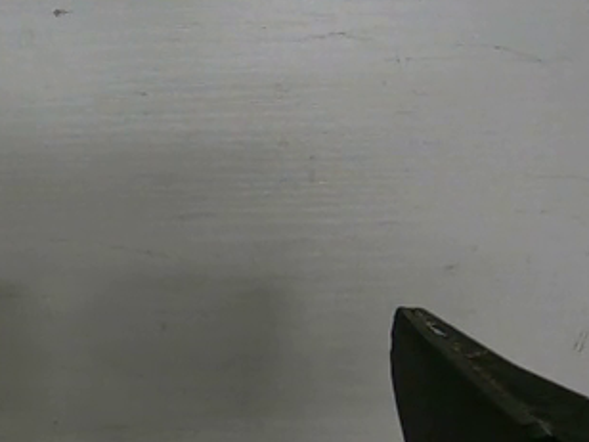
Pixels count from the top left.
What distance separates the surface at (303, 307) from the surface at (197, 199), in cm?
4.3 centimetres

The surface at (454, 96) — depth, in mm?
200 millimetres

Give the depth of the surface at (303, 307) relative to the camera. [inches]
8.3 inches

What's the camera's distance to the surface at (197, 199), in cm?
19.5 centimetres

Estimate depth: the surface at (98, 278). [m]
0.196 metres

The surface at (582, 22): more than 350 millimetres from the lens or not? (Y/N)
N

